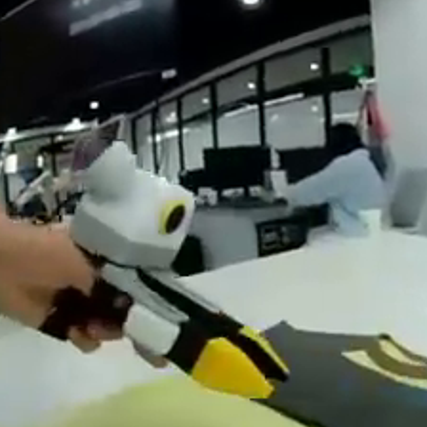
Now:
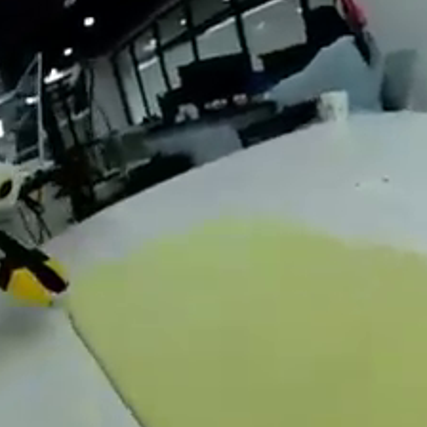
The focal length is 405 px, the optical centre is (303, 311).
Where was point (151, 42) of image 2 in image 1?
[172, 115]
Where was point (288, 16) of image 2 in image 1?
[304, 113]
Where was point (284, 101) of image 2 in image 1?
[296, 201]
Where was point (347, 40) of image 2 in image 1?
[370, 153]
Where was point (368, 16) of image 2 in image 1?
[391, 131]
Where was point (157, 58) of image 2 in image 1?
[176, 132]
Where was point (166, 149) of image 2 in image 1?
hidden
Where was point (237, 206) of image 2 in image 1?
[312, 311]
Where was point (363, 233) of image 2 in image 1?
out of view
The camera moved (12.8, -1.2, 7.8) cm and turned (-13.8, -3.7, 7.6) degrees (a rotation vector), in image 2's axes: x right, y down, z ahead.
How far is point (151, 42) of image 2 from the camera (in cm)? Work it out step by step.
Same point in image 1: (172, 115)
Lens distortion: too large to triangulate
Depth by eye ≈ 493.2 cm
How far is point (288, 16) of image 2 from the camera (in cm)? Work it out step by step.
Same point in image 1: (304, 113)
Lens distortion: too large to triangulate
Depth by eye ≈ 333.0 cm
